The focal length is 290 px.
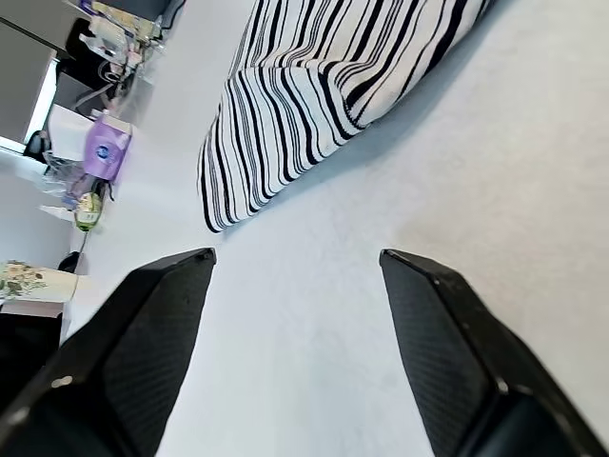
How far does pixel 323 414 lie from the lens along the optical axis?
0.129m

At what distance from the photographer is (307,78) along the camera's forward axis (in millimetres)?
145

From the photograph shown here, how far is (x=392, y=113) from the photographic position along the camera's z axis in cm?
13.4

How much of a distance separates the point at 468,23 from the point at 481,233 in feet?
0.270

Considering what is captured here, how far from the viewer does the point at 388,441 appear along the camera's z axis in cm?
10.5

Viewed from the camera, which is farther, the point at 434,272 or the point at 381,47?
the point at 381,47

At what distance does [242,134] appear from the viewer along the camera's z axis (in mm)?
218

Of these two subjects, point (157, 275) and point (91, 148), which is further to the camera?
point (91, 148)

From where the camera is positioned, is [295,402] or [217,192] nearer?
[295,402]

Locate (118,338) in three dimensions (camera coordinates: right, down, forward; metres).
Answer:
(-0.035, 0.018, 0.054)

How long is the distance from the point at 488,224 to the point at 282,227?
0.113m

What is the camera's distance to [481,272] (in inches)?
3.74

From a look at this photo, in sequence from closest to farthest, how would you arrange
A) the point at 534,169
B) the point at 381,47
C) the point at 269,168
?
1. the point at 534,169
2. the point at 381,47
3. the point at 269,168

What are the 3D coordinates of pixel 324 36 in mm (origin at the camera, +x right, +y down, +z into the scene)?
(11, -125, 175)

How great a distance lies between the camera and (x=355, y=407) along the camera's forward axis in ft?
0.388

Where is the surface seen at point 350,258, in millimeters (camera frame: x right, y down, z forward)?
(21, 7, 138)

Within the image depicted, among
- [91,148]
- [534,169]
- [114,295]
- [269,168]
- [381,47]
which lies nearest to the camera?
[114,295]

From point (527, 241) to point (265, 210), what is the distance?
147 mm

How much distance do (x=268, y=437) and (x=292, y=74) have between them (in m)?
0.191

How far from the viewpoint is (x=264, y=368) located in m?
0.165

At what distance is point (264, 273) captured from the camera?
184 millimetres

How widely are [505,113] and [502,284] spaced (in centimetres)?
6.0

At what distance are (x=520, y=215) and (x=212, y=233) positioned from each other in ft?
0.690
